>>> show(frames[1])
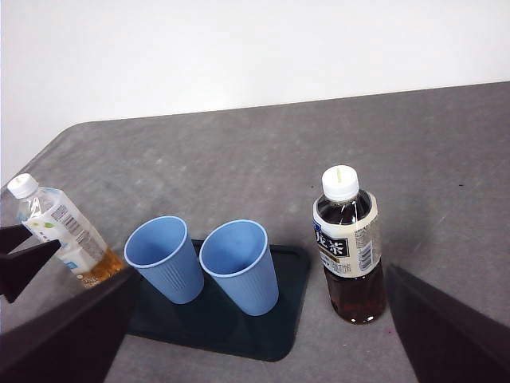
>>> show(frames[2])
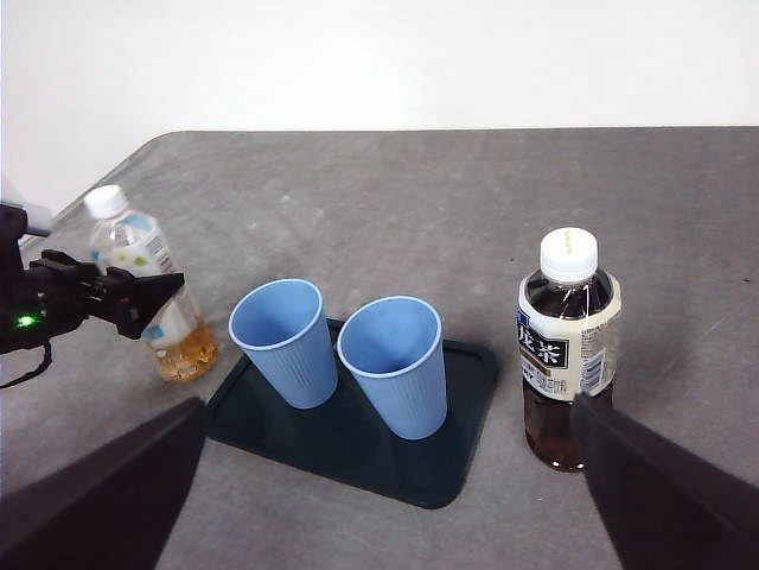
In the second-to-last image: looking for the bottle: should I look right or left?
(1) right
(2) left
1
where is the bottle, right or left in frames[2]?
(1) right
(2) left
1
